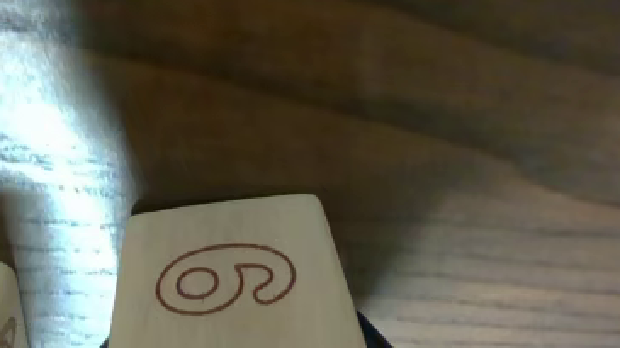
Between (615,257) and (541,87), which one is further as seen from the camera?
(615,257)

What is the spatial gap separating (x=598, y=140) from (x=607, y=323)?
0.148ft

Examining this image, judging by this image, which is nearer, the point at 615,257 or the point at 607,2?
the point at 607,2

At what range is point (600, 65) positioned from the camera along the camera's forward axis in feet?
0.259

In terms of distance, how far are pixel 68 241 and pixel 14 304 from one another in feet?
0.048

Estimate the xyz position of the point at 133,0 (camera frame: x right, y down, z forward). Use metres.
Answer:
(-0.021, -0.021, 0.063)

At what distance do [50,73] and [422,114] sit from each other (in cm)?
5.1

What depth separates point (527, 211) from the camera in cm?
9.3

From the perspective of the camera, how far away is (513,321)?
0.110 meters

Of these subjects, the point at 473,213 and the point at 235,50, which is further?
the point at 473,213

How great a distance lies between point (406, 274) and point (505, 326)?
26mm

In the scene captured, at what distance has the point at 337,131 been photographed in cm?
7.9

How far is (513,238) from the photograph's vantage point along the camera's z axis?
0.097 m

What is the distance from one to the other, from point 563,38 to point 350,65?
2.7 centimetres

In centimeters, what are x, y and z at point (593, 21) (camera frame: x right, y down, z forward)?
(3.5, -1.9, 7.5)

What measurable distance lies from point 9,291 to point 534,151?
8.4 cm

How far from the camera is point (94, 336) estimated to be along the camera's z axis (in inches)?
3.86

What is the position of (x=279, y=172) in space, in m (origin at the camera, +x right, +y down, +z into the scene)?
(-0.005, 0.000, 0.082)

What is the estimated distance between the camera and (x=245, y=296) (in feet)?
0.233

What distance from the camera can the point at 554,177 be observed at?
90 mm

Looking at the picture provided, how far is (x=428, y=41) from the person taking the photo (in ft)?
0.239
